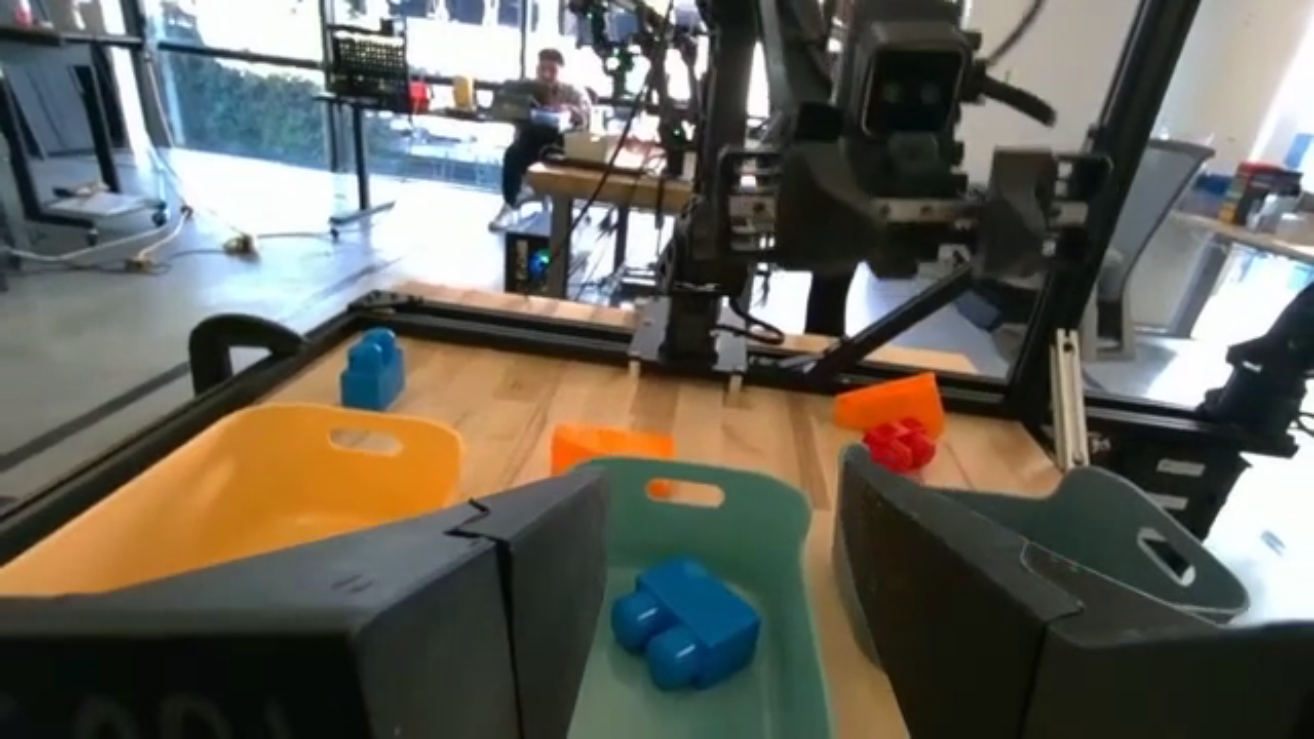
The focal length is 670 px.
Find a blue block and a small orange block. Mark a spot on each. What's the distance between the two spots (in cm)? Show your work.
Blue block: at (682, 623), depth ≈ 35.3 cm
Small orange block: at (873, 407), depth ≈ 64.0 cm
Difference in the image plane ≈ 21.7 cm
Depth difference = 64.0 − 35.3 = 28.7 cm
Straight-line distance = √(difference in the image plane² + depth difference²) = √(21.7² + 28.7²) = 36.0 cm
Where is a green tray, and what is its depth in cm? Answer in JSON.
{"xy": [742, 536], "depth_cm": 41.1}
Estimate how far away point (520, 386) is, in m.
0.658
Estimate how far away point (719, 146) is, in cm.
63.0
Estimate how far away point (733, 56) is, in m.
0.601
